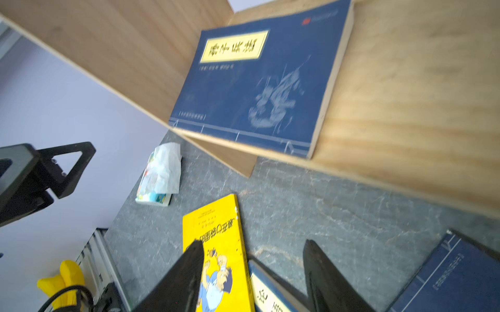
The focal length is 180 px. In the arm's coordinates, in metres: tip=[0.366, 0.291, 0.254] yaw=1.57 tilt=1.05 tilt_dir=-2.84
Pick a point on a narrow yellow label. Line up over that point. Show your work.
Narrow yellow label: pixel (240, 47)
Spot straight below the gripper: (320, 252)
Offset right in the picture ≈ -0.015 m
Offset up in the picture ≈ 0.187 m
Picture right, in the arm's axes = (cos(yaw), sin(yaw)) = (cos(1.57), sin(1.57)) = (0.001, 1.000)
Picture up, in the arm's axes = (-sin(yaw), cos(yaw)) = (-1.000, 0.001)
Move = offset right · picture right + offset up · picture up = -0.015 · (0.001, 1.000) + 0.187 · (-1.000, 0.001) = (-0.187, -0.015) m
New position = tip + move = (0.366, 0.291) + (-0.187, -0.015) = (0.179, 0.276) m
Distance to move = √((-0.187)² + (-0.015)²) = 0.188 m
Already lined up (within 0.02 m)? 0.188 ≥ 0.02, so no
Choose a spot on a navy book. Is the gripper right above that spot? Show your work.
Navy book: pixel (256, 94)
Spot straight below the gripper: (320, 252)
Offset right in the picture ≈ -0.002 m
Offset up in the picture ≈ 0.122 m
Picture right, in the arm's axes = (cos(yaw), sin(yaw)) = (cos(1.57), sin(1.57)) = (0.001, 1.000)
Picture up, in the arm's axes = (-sin(yaw), cos(yaw)) = (-1.000, 0.001)
Move = offset right · picture right + offset up · picture up = -0.002 · (0.001, 1.000) + 0.122 · (-1.000, 0.001) = (-0.122, -0.002) m
New position = tip + move = (0.366, 0.291) + (-0.122, -0.002) = (0.244, 0.289) m
Distance to move = √((-0.122)² + (-0.002)²) = 0.122 m
Lined up (within 0.02 m)? 0.122 ≥ 0.02, so no
